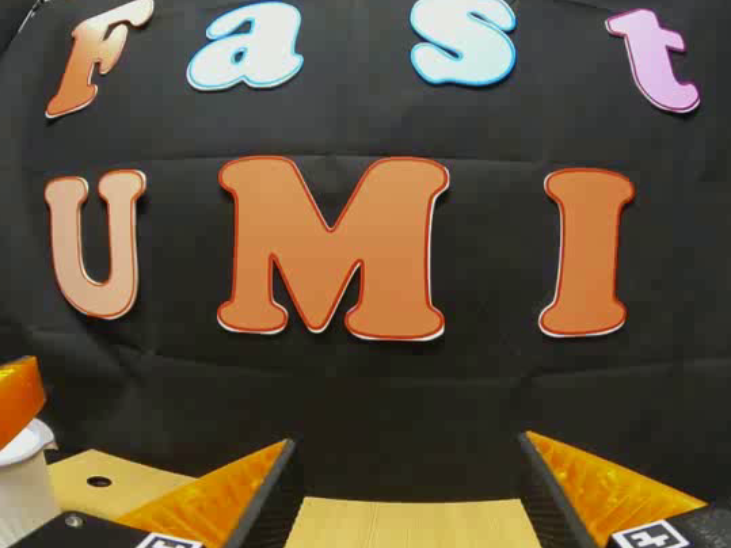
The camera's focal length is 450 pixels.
Where along the depth axis is the surface at (147,216), counting from the camera? A rough figure will do.
68 cm
90 cm: is the surface at (111,349) farther than that from the camera? Answer yes or no.
no
Check: the surface at (437,115) nearer than 90 cm to camera? Answer yes or no.
yes
So is the surface at (219,50) further from the camera than 200 cm, would you say? Answer yes or no.
no
The surface at (98,417) — depth? A rough figure will do.
70 cm
Range to the surface at (665,442)? A rough figure will do.
60 cm
What is the distance between the camera and the surface at (285,309)? A rough figure will do.
66 cm
